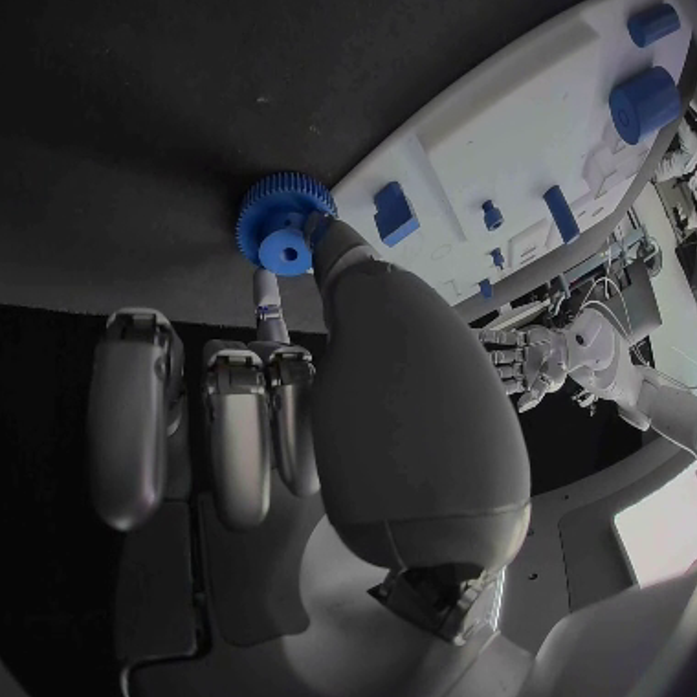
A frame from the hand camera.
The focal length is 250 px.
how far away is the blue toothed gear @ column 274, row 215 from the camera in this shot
126 millimetres from the camera.
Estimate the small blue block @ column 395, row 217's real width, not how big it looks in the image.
I'd put it at 20 millimetres.
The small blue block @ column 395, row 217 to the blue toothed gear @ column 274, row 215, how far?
About 65 millimetres, straight-line.
